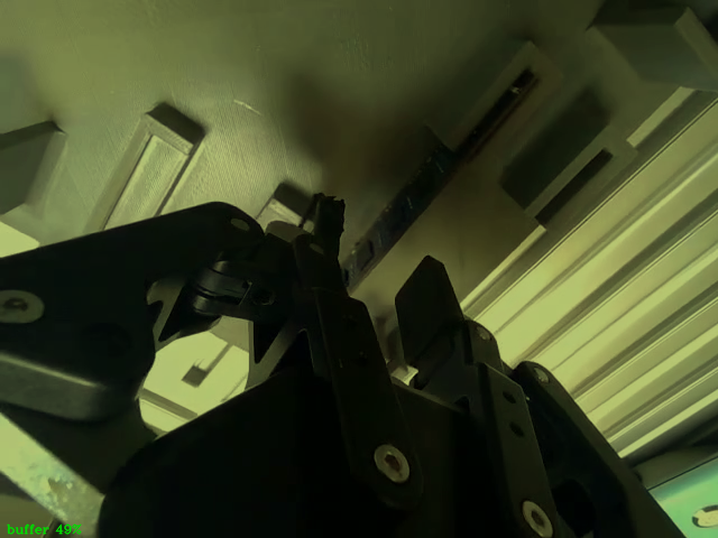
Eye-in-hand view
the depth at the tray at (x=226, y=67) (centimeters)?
The tray at (x=226, y=67) sits about 14.0 cm away.
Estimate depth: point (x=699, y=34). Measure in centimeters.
Point (x=699, y=34) sits about 10.7 cm away.
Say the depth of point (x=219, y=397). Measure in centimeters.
It's 21.9 cm away.
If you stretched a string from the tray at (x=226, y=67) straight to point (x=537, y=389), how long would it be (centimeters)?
Close to 13.1 cm.
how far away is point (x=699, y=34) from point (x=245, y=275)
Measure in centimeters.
It's about 12.3 cm.
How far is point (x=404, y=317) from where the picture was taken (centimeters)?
That's 14.3 cm.
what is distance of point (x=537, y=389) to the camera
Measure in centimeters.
10.6 cm.
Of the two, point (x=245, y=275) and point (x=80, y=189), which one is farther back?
That's point (x=80, y=189).
